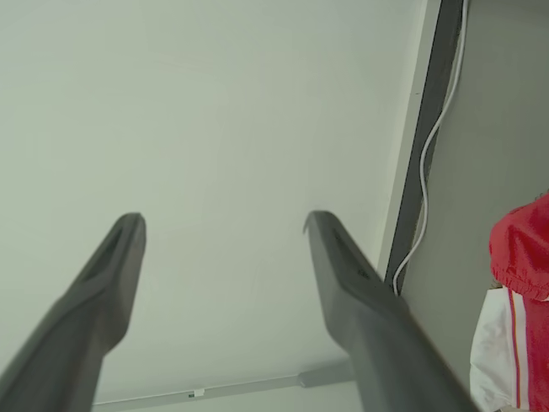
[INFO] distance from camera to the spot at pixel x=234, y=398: 856 millimeters
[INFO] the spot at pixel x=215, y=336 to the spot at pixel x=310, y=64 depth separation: 249 millimeters
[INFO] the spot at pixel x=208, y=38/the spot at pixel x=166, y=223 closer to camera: the spot at pixel x=208, y=38
